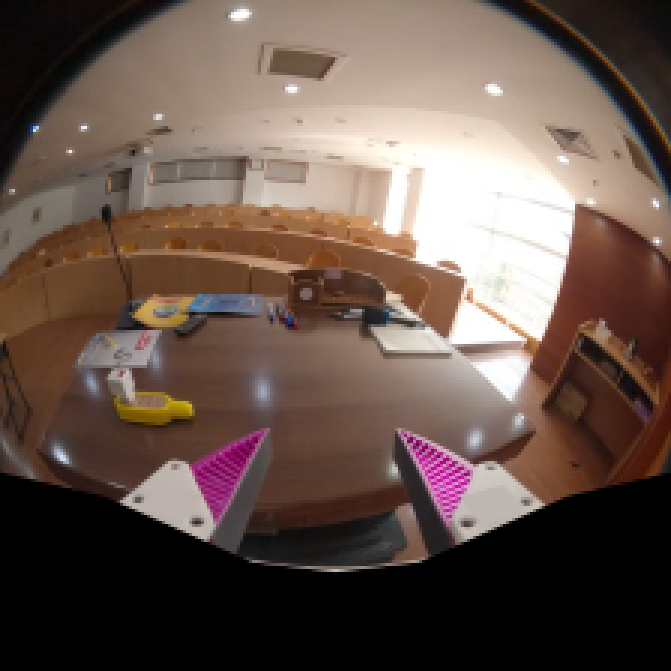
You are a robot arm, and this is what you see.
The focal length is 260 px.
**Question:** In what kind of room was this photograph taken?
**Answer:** A lecture hall

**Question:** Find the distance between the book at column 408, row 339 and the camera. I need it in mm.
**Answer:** 873 mm

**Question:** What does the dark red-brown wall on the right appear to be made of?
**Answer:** Wood panelling

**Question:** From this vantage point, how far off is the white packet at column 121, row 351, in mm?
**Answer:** 552 mm

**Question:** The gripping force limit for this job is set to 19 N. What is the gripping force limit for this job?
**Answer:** The gripping force limit is 19 N.

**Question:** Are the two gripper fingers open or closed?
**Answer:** Open

